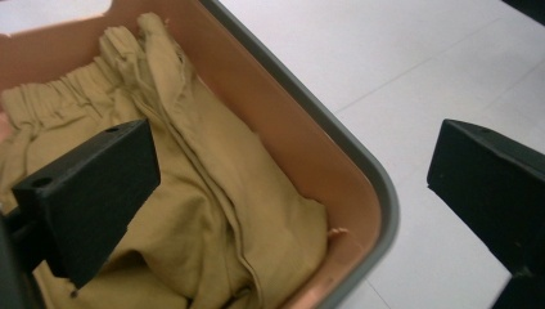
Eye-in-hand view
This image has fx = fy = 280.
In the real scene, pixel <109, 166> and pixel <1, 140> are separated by two hundred seven millimetres, point to point.
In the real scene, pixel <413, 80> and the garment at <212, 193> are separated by two hundred ninety-three millimetres, point to point.
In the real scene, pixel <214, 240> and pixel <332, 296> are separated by sixty-eight millimetres, point to point.
